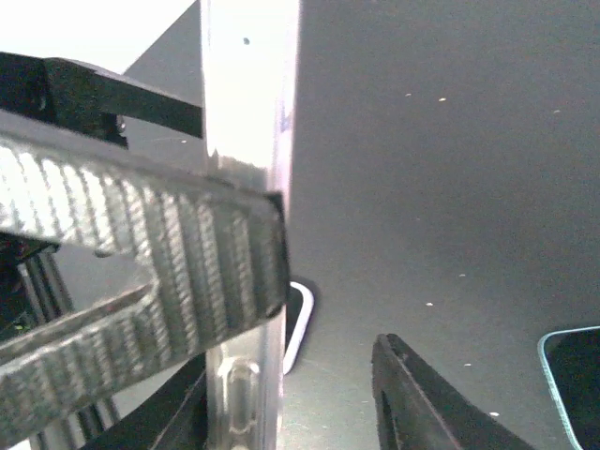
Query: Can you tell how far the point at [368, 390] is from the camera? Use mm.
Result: 265 mm
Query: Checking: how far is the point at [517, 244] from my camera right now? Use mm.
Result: 263 mm
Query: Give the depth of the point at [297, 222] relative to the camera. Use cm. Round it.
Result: 34 cm
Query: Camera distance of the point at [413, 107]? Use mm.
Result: 337 mm
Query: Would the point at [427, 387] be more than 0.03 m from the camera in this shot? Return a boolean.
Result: true
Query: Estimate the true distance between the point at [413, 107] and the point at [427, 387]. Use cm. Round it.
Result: 32 cm
